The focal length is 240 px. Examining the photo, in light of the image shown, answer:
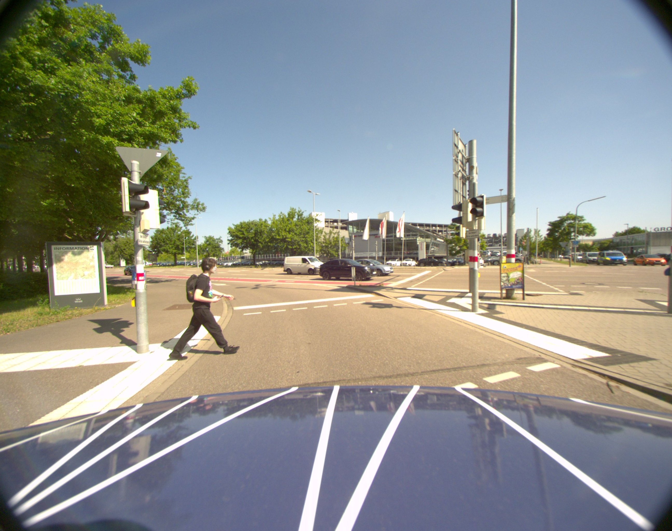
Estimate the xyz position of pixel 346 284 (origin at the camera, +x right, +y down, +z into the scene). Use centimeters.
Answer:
(64, 112, 1619)

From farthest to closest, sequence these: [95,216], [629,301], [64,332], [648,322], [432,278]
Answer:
1. [432,278]
2. [95,216]
3. [629,301]
4. [64,332]
5. [648,322]

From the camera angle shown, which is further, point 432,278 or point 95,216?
point 432,278

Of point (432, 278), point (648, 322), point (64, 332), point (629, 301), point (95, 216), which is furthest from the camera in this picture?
point (432, 278)

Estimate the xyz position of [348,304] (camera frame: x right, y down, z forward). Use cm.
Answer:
(45, 143, 944)

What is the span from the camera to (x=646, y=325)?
5.19 meters

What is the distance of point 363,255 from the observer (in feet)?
200

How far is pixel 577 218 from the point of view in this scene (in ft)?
112

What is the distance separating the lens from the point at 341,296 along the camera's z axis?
11.2 metres

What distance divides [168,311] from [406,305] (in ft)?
28.6

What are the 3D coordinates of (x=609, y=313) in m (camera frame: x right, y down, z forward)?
(7.34, 1.21, 6.36)

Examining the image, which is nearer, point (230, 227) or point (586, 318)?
point (586, 318)

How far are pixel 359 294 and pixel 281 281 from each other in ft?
31.7

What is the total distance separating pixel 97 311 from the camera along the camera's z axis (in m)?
8.31

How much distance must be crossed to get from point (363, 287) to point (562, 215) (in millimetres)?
42923

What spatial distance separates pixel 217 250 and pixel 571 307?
72.6m

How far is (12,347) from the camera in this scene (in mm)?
4893

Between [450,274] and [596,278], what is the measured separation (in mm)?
8283

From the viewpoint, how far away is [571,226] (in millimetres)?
36089

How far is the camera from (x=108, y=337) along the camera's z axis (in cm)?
566

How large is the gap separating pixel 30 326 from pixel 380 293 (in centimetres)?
1127

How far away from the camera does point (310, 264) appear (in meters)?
23.8

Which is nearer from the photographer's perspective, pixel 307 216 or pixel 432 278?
pixel 432 278
